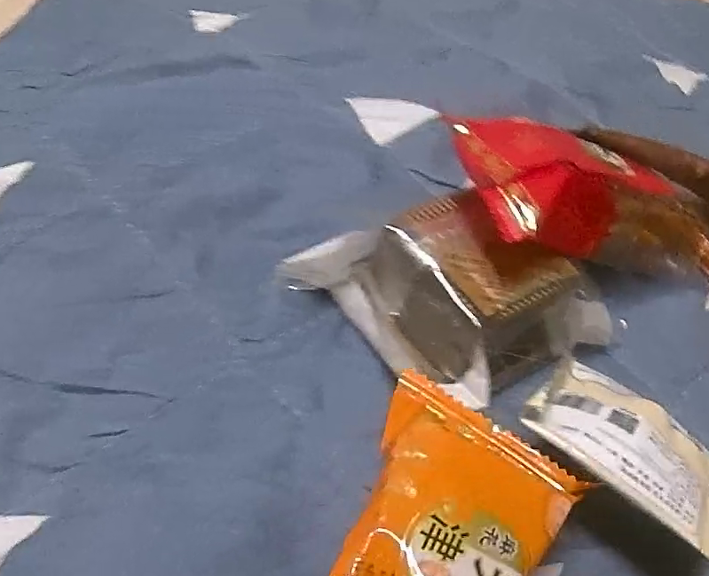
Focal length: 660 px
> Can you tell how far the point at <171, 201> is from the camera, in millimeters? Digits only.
251
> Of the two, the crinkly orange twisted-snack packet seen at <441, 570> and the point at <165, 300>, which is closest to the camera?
crinkly orange twisted-snack packet seen at <441, 570>
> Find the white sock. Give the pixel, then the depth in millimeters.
no white sock in this image
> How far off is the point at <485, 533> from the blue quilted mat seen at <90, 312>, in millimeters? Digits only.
152
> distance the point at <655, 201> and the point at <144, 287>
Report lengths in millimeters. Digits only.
186
